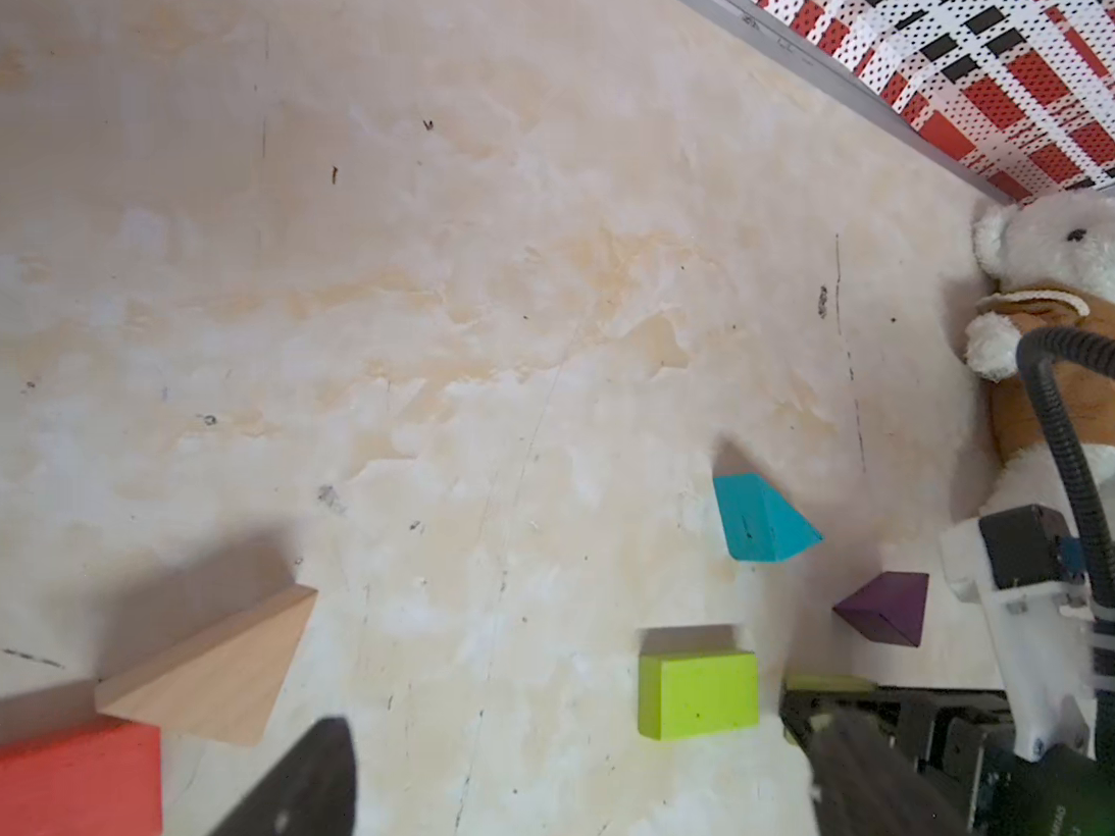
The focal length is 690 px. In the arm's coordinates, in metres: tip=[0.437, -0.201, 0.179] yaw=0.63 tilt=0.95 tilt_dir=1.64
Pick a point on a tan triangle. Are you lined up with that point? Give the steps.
Tan triangle: at (219, 675)
Spot straight below the gripper: (282, 661)
Gap right in the picture ≈ -0.024 m
Gap up in the picture ≈ 0.000 m
Picture right, in the arm's axes = (cos(yaw), sin(yaw)) = (cos(0.63), sin(0.63)) = (0.808, 0.589)
Picture up, in the arm's axes = (-sin(yaw), cos(yaw)) = (-0.589, 0.808)
Move = gap right × picture right + gap up × picture up = -0.024 × (0.808, 0.589) + 0.000 × (-0.589, 0.808) = (-0.019, -0.014) m
Target = tip + move = (0.437, -0.201) + (-0.019, -0.014) = (0.418, -0.215) m
Length of the move = √((-0.019)² + (-0.014)²) = 0.024 m
Lined up (within 0.02 m)? 0.024 ≥ 0.02, so no
